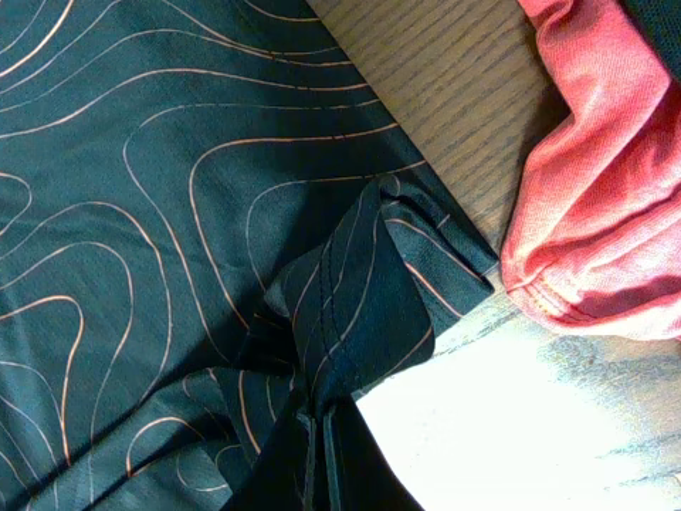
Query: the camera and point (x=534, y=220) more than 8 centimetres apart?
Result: yes
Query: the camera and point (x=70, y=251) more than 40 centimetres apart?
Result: no
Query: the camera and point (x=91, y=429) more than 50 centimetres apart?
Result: no
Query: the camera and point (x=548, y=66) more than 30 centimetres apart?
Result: no
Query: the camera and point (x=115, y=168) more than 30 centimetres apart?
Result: no
